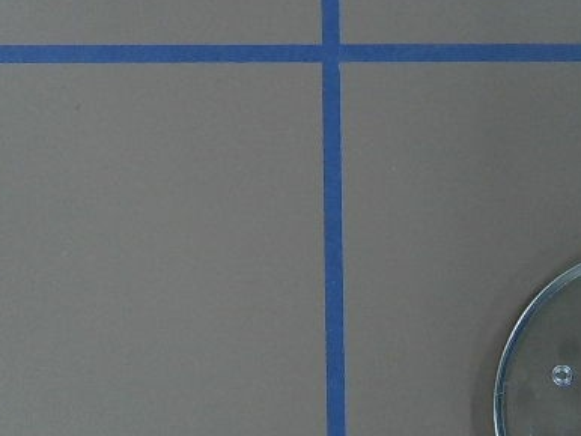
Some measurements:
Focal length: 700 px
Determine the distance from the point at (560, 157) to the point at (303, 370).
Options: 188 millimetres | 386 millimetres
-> 188 millimetres
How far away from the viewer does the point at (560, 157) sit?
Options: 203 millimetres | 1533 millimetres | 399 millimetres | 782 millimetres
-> 399 millimetres
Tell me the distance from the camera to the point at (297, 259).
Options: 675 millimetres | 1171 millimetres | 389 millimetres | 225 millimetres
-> 389 millimetres
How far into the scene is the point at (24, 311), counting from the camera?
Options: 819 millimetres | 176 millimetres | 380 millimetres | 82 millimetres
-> 380 millimetres
